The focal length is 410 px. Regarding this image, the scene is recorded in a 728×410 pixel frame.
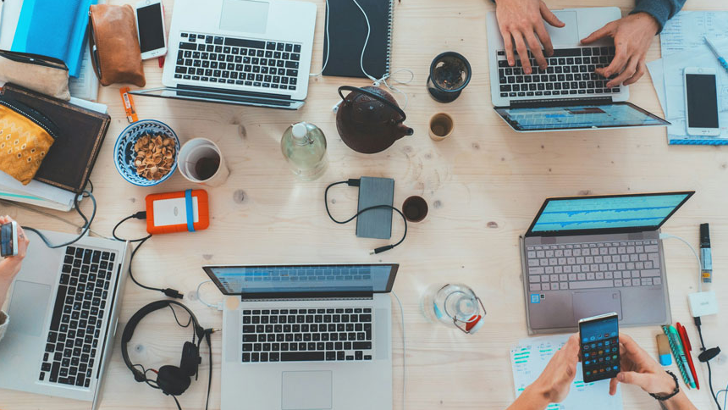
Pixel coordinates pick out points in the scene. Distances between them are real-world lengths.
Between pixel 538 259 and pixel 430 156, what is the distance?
38 centimetres

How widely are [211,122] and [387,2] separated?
0.58 metres

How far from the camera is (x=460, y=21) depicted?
113cm

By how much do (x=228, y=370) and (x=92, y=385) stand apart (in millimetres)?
304

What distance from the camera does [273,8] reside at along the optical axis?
42.0 inches

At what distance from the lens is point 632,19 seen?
1.05 meters

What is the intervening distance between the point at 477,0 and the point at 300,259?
859mm

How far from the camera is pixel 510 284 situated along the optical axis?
3.39 ft

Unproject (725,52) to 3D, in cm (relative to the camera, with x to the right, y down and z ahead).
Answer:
(98, -41, 110)

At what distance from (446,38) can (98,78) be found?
93 cm

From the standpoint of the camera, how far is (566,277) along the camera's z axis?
1021mm

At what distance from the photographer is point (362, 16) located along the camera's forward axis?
1106mm

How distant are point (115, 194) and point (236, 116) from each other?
1.21 ft

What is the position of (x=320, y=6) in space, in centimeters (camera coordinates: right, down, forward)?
(-12, -54, 111)

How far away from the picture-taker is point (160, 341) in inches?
39.8

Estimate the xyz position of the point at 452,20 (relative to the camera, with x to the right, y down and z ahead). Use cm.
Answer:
(24, -51, 113)

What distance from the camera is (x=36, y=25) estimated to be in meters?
1.02

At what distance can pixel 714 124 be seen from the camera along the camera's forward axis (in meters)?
1.08
